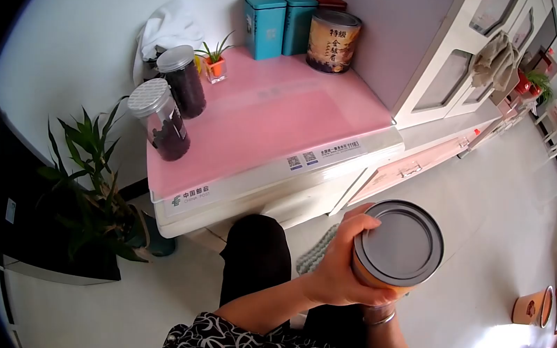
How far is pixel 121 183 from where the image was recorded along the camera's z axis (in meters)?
0.676

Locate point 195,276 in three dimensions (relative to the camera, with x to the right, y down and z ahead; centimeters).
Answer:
(-33.6, 39.0, 72.3)

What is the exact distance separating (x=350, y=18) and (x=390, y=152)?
293mm

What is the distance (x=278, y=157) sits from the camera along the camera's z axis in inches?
12.29

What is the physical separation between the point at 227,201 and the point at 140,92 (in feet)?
0.627

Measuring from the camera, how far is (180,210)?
273 millimetres

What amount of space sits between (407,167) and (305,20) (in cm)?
54.0

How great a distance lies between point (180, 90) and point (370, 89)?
1.177ft

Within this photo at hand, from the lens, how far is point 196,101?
33.0cm

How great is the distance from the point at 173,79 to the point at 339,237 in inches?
12.12

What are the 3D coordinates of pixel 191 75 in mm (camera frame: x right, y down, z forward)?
(-140, -155, 291)

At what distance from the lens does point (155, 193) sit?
0.280m

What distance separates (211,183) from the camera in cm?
29.0

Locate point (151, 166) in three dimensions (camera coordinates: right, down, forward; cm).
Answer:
(-20.4, -1.5, 29.9)

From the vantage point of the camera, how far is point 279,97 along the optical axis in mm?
362

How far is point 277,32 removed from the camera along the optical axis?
1.225 feet

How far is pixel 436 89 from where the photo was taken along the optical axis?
0.337 metres
